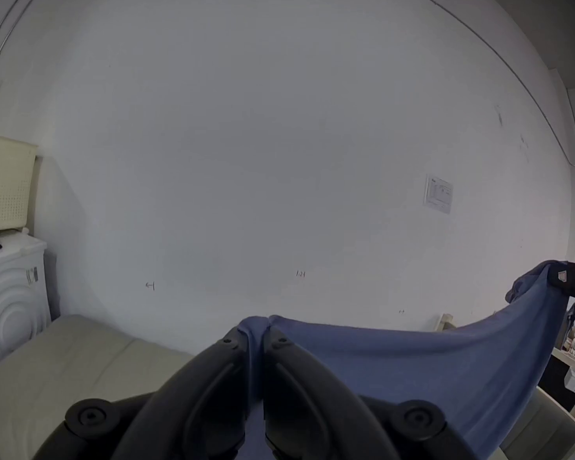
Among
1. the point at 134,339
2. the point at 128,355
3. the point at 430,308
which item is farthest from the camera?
the point at 430,308

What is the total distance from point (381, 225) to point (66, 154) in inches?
62.51

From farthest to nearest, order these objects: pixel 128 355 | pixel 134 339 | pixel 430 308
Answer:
pixel 430 308 → pixel 134 339 → pixel 128 355

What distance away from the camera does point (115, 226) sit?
0.79m

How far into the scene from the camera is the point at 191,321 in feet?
2.89

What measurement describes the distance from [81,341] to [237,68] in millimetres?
1377

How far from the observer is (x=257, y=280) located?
90.8cm

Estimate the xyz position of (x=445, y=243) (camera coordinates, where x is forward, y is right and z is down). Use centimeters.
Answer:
(105.0, 88.2, 7.3)

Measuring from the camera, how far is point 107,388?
1.486 feet

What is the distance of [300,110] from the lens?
2.812 feet

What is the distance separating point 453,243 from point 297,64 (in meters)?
1.22

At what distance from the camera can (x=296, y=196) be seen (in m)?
0.90

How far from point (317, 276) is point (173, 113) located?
3.069ft

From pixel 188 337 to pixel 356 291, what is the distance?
808 millimetres

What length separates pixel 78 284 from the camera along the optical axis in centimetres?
77.4

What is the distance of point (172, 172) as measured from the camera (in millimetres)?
806

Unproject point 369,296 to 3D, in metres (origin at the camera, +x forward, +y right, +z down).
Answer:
(1.002, 0.399, 0.313)

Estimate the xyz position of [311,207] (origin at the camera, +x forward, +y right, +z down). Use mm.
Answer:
(909, 98, -91)

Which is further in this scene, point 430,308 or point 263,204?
point 430,308

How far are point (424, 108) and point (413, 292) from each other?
974mm

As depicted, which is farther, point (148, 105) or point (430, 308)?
point (430, 308)

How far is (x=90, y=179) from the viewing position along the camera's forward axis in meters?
0.74

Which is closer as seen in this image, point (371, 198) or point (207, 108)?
point (207, 108)
